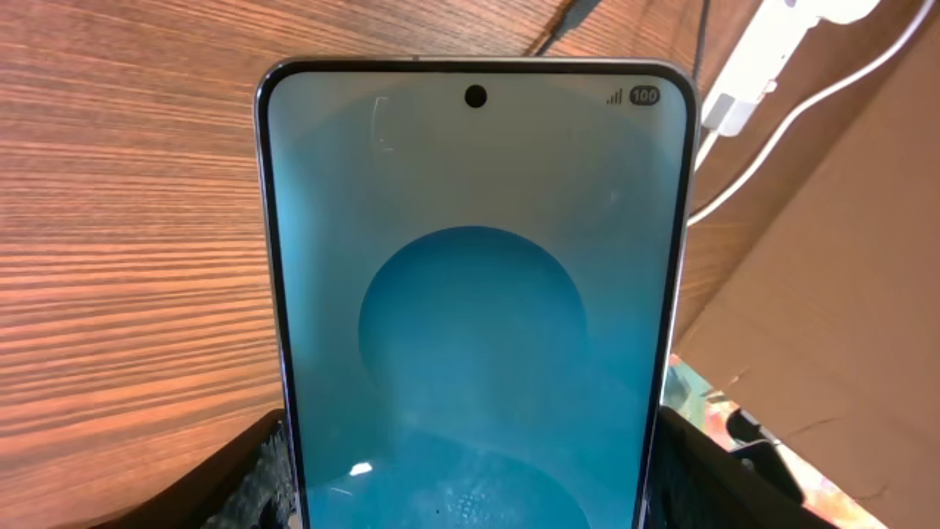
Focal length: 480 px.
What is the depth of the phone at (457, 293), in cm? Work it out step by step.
Actual size ≈ 6.8 cm
Opposite edges: (273, 293), (676, 293)
Size in the image = 676 - 273 = 403 px
Distance = focal length × actual size / size in the image = 480 × 6.8 / 403 = 8.1 cm
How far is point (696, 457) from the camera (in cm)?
7.4
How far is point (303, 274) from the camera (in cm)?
7.9
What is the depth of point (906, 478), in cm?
64.6
